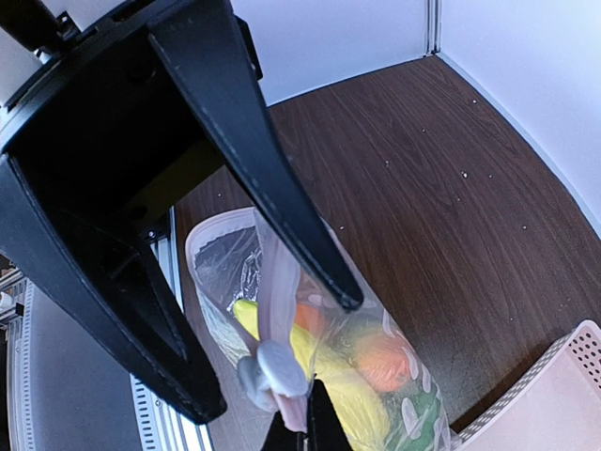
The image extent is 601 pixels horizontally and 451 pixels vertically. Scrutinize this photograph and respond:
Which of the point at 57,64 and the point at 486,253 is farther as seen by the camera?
the point at 486,253

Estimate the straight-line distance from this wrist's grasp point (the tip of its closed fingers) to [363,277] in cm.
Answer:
37.0

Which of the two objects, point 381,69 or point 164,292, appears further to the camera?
point 381,69

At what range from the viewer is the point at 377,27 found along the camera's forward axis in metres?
0.645

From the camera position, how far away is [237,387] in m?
0.405

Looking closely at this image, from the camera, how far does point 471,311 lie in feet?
1.284

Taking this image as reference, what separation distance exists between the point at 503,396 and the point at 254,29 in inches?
30.22

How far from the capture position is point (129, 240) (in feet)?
0.286

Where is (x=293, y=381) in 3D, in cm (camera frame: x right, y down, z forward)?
(-0.3, 3.9, 7.2)

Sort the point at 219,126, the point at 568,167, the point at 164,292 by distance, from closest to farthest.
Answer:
the point at 219,126, the point at 164,292, the point at 568,167

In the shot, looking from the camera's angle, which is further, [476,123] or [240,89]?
[476,123]

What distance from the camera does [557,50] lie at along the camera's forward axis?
0.362 meters

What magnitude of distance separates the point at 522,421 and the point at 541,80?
1.844 feet

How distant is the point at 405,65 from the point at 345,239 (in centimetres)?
48.6

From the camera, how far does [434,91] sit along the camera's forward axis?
61.8 cm

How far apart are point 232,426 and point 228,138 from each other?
1.465 ft

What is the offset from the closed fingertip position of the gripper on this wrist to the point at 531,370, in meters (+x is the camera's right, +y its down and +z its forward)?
(0.292, 0.136, 0.219)

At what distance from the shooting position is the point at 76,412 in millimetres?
413

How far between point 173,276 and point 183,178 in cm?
46.3

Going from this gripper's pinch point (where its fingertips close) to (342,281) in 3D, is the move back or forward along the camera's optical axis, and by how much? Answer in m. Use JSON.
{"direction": "back", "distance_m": 0.033}

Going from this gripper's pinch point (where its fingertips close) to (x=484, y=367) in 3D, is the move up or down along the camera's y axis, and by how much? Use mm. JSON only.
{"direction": "down", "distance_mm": 138}

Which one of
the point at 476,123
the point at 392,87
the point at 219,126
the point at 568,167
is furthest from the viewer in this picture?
the point at 392,87

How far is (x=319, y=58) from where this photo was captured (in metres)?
0.675

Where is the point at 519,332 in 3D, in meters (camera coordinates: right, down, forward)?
(0.300, 0.152, 0.358)

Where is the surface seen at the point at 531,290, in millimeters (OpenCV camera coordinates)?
(334, 99, 380)

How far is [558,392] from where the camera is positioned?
29.8 cm

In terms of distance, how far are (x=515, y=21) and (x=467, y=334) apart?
558 mm
